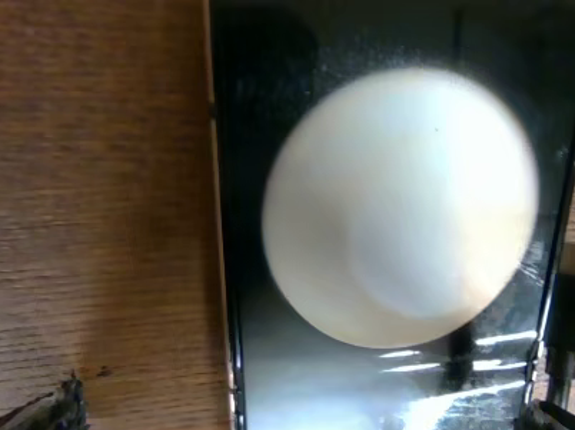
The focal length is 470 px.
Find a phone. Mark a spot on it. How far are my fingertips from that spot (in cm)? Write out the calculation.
Where the fingertips would meet: at (304, 422), depth ≈ 9.5 cm
Phone: at (342, 406), depth ≈ 10.5 cm
Forward = object depth - fingertip depth = 10.5 - 9.5 = 1.0 cm
Right of the fingertips ≈ 0.9 cm
Down from the fingertips ≈ 0.0 cm
Total distance = √(forward² + right² + down²) = √(1.0² + 0.9² + 0.0²) = 1.3 cm
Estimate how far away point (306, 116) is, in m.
0.083
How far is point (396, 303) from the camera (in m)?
0.097
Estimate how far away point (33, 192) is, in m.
0.088
